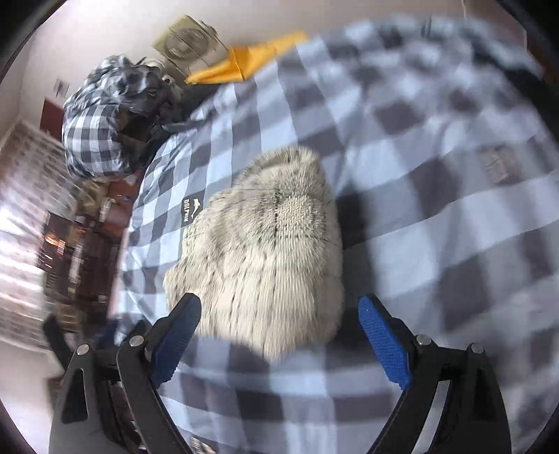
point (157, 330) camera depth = 8 centimetres.
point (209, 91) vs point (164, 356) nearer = Point (164, 356).
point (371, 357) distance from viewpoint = 21 centimetres.
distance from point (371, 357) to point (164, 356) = 23 centimetres.
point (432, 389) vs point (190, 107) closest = Point (432, 389).
